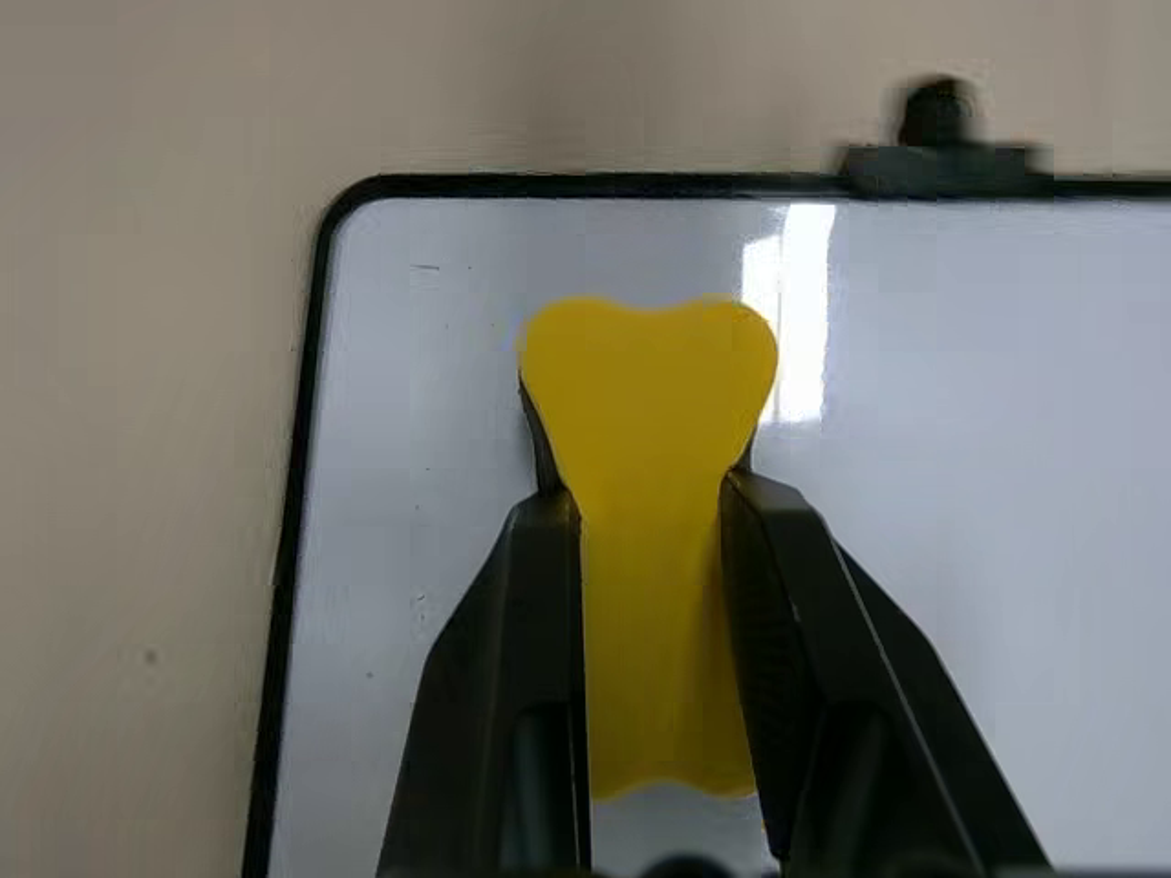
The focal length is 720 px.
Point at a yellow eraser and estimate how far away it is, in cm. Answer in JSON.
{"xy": [644, 419], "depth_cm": 9.6}
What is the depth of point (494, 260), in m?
0.116
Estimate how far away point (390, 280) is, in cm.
11.7
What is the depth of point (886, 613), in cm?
6.9
